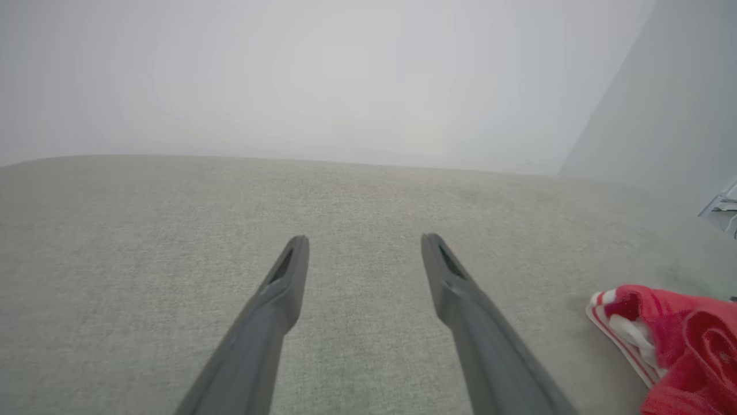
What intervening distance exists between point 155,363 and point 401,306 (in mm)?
149

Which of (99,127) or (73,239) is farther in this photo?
(99,127)

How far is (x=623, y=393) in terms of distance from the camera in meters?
0.173

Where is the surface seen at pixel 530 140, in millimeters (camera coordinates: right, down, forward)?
(388, -132, 669)

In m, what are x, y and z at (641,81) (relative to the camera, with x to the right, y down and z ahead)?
(0.638, -0.266, 0.633)

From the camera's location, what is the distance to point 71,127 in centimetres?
42.7

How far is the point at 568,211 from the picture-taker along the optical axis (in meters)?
0.361

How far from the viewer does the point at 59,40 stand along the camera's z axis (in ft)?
1.202

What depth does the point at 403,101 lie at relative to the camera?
0.540 metres

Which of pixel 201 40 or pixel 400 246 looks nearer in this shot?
pixel 400 246

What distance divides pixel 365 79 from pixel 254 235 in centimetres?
36.6

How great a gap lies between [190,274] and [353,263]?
0.386ft

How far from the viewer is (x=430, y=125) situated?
583 millimetres

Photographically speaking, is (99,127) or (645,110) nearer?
(99,127)

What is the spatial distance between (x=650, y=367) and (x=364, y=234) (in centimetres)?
22.7

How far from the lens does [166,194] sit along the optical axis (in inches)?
10.84

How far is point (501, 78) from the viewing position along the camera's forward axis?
1.841ft

